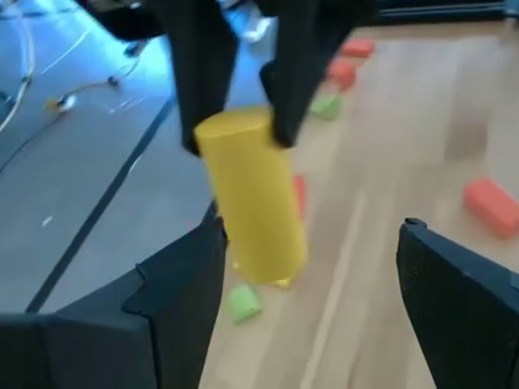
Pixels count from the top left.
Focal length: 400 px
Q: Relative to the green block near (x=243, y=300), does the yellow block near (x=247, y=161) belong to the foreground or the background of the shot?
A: The foreground
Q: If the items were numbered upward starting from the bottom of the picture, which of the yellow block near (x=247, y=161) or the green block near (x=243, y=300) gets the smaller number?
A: The green block
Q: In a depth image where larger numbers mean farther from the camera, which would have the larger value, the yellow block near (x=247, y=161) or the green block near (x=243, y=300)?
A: The green block
